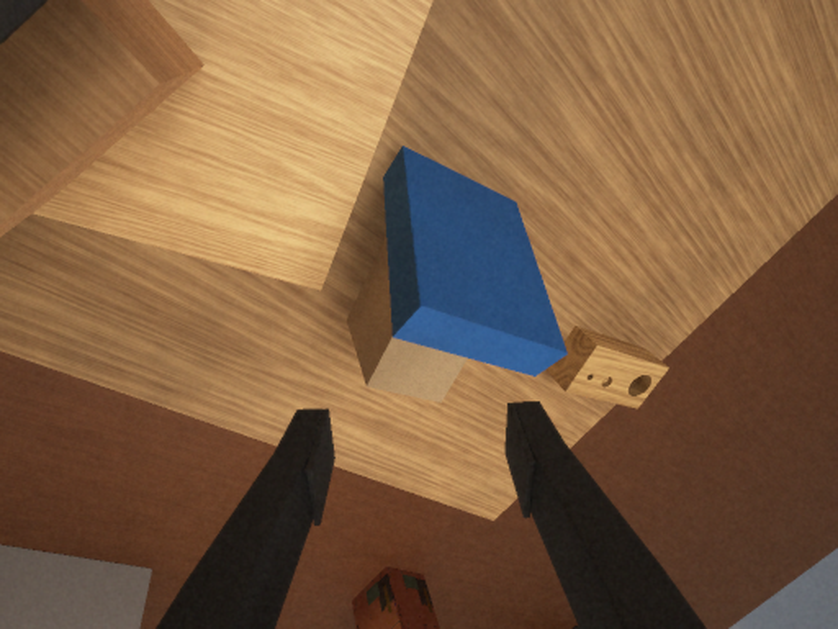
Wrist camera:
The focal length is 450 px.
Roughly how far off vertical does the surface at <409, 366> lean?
Roughly 90°
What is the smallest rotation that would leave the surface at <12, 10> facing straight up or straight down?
Roughly 25°
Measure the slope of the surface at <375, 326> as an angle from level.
Roughly 90°
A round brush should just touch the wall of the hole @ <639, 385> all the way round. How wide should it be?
Roughly 2.5 cm
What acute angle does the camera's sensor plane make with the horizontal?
Roughly 35°
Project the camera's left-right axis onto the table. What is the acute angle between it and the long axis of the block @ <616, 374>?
Roughly 26°
